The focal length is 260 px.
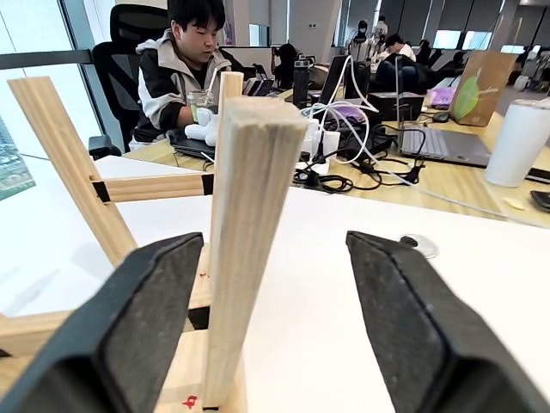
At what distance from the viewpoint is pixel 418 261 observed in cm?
6.8

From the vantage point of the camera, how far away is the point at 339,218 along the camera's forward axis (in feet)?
1.497

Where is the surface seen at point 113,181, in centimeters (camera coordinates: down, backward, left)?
(-3.8, -23.9, 14.7)

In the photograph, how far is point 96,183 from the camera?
0.231 m

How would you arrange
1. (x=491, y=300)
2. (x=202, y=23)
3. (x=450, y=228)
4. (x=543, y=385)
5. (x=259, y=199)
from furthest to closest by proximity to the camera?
(x=202, y=23)
(x=450, y=228)
(x=491, y=300)
(x=543, y=385)
(x=259, y=199)

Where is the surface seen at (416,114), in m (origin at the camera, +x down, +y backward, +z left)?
(-0.461, -1.120, -0.608)

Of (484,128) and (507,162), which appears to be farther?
(484,128)

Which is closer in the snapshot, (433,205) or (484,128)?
(433,205)

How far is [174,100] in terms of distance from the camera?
1044 mm

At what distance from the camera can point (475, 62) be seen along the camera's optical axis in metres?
1.011

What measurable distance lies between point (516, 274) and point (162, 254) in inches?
17.80

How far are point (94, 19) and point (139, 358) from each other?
1.973 meters

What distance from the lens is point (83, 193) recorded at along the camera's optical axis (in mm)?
222

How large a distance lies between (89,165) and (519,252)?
54.9 centimetres

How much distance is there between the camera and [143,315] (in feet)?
0.200

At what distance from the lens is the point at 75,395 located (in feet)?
0.158

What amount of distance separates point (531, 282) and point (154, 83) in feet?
4.053

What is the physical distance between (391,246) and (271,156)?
0.144 feet

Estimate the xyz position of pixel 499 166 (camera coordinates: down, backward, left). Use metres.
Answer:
(-0.123, -0.572, -0.495)

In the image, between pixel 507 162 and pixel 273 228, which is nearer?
pixel 273 228

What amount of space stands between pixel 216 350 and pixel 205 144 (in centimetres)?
68.7

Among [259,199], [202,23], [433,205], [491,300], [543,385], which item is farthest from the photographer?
[202,23]

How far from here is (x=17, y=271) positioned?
0.350 metres
